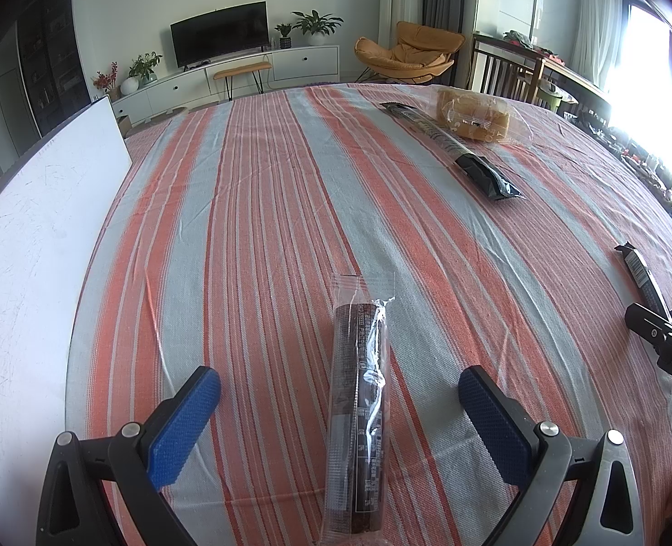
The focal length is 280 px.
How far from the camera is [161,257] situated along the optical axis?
15.4cm

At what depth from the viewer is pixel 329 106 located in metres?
0.31

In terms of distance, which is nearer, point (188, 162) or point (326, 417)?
point (326, 417)

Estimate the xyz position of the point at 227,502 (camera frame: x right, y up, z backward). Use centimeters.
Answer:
(-4.2, -8.7, -7.4)

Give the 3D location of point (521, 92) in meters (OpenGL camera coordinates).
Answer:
(1.283, 1.288, -1.326)

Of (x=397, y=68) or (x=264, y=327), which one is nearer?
(x=264, y=327)

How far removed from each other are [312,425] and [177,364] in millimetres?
69

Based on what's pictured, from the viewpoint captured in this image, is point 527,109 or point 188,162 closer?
point 188,162

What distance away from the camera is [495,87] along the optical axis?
154.5 centimetres

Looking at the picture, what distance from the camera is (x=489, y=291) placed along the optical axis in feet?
0.44

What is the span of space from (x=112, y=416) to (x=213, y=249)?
0.11m

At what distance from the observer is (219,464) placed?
85mm

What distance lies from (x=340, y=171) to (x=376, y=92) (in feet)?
0.81

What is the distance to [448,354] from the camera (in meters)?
0.11

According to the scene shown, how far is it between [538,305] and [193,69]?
9.168 ft

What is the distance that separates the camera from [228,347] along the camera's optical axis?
11.8 cm

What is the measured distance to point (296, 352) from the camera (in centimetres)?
11.7

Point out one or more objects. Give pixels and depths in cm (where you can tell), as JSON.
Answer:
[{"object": "clear wrapper", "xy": [361, 412]}, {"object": "long black packet", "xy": [462, 150], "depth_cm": 21.0}, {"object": "bagged bread loaf", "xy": [473, 114], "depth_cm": 22.6}, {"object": "white board", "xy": [29, 230]}]
